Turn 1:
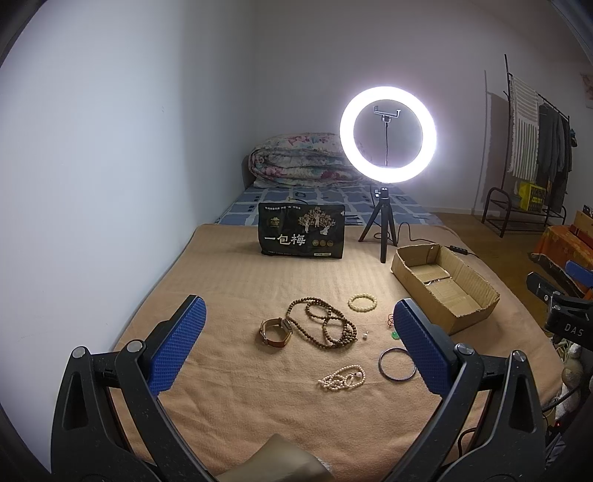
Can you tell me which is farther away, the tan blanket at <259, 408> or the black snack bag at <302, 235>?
The black snack bag

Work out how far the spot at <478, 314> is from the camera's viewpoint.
323mm

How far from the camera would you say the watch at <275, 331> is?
397mm

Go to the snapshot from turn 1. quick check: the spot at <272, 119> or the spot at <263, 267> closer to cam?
The spot at <263, 267>

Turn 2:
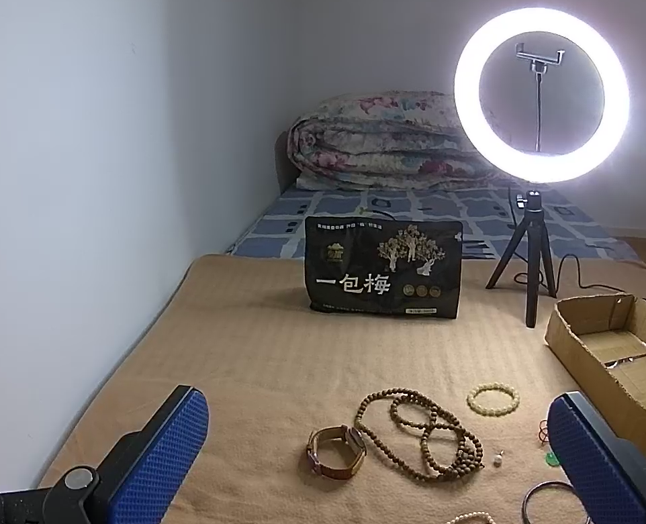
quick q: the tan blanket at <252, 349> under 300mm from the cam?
No

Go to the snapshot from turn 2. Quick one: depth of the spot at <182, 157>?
738mm

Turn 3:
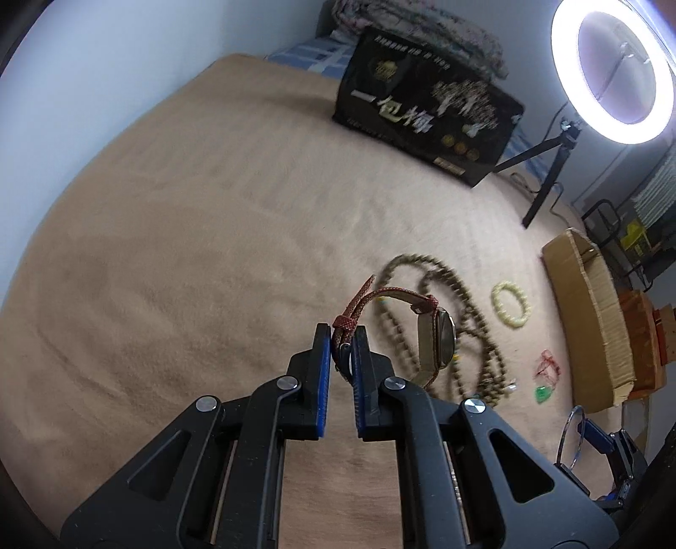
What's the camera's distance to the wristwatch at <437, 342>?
110mm

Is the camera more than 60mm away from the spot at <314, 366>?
Yes

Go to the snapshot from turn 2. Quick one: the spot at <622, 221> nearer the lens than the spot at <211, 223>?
No

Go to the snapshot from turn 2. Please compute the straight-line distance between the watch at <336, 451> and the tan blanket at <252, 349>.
216mm

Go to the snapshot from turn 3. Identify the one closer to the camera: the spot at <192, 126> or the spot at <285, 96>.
The spot at <192, 126>

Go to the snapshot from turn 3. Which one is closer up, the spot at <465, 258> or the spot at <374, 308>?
The spot at <374, 308>

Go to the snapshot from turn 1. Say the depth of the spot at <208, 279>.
533mm

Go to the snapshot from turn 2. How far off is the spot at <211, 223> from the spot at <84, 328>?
450mm

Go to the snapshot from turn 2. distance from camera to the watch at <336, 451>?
390mm

